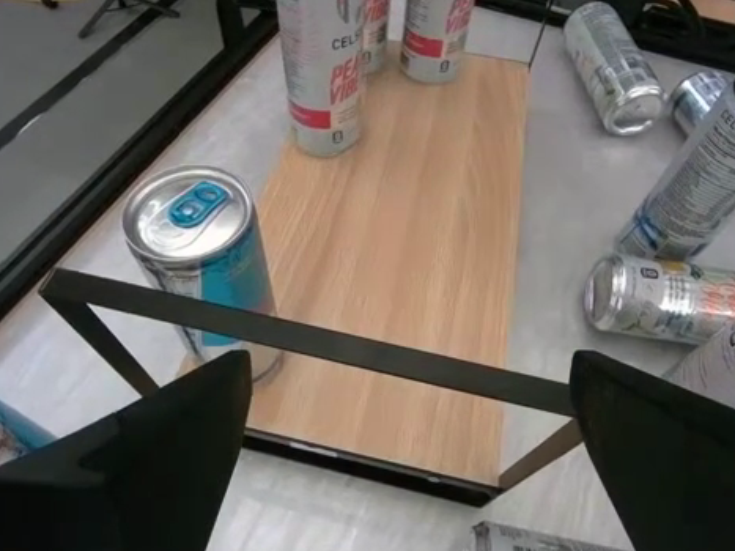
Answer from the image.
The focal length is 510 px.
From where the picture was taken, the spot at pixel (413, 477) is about 30.5 centimeters away.
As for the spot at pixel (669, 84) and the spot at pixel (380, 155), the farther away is the spot at pixel (669, 84).
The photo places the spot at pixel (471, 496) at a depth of 30.5 centimeters.
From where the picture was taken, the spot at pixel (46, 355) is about 35.3 centimeters away.
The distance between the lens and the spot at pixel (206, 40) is 204.8 centimeters.
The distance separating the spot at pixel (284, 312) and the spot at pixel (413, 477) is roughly 13.0 centimeters.
